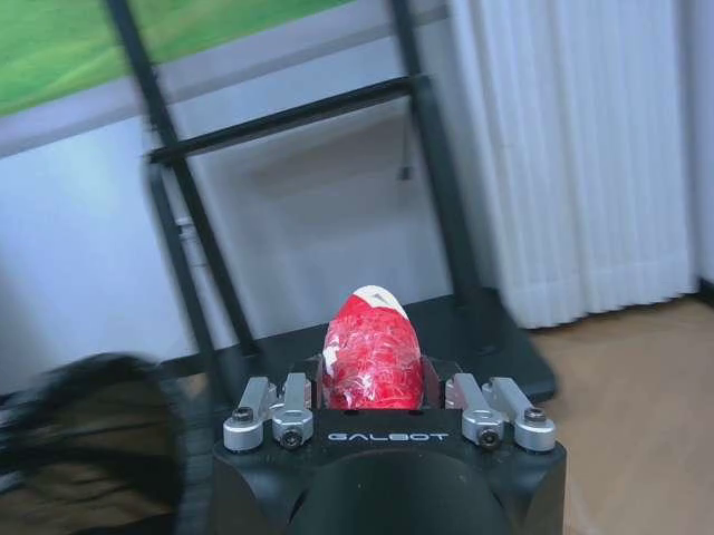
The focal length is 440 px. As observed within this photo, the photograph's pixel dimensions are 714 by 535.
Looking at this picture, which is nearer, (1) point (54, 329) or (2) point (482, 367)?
(2) point (482, 367)

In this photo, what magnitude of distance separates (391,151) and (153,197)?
52.6 centimetres

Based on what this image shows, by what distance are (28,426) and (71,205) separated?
92.0cm

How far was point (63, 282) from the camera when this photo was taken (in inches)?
46.76

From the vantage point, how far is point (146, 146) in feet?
3.419

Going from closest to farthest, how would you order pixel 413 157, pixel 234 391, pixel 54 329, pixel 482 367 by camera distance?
pixel 482 367 → pixel 234 391 → pixel 413 157 → pixel 54 329

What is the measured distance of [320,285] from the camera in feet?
3.740

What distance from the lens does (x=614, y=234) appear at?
0.890m

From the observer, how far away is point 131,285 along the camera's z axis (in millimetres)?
1178

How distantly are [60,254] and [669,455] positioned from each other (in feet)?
4.536

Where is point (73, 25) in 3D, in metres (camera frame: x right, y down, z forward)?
(-0.623, -0.551, 0.968)

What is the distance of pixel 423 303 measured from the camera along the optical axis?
108.1cm

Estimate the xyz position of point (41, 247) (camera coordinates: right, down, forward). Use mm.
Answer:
(-829, -62, 1157)

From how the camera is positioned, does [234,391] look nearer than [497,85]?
No

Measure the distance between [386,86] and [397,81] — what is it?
0.023 meters

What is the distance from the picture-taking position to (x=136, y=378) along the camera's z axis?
1.268 feet

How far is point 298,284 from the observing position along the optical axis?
114.2 centimetres
